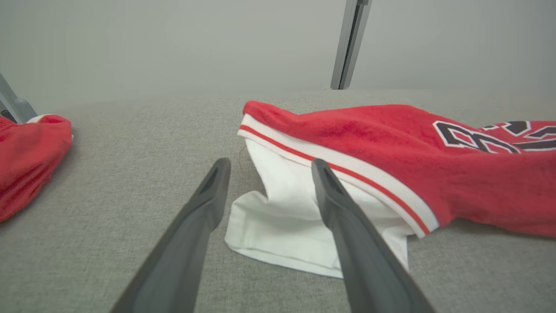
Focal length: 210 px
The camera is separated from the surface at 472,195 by 13 cm.
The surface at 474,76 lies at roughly 68 cm from the camera.
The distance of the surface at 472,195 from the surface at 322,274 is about 11 cm.
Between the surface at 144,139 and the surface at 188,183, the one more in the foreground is the surface at 188,183.
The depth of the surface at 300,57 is 61 cm.
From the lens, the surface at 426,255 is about 14 cm away.
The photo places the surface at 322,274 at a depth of 14 cm.
